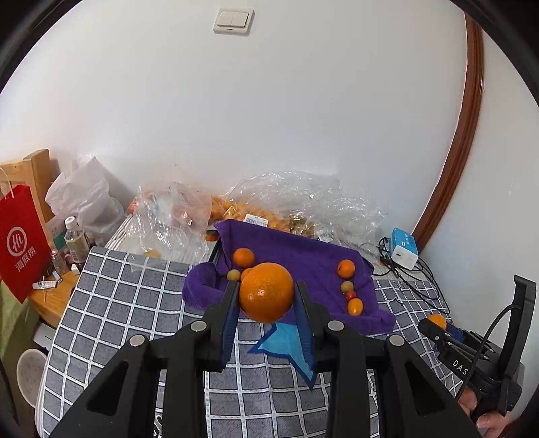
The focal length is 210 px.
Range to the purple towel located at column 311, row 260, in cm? 45.8 cm
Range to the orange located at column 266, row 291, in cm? 10.3 cm
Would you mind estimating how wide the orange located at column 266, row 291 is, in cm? 3.3 cm
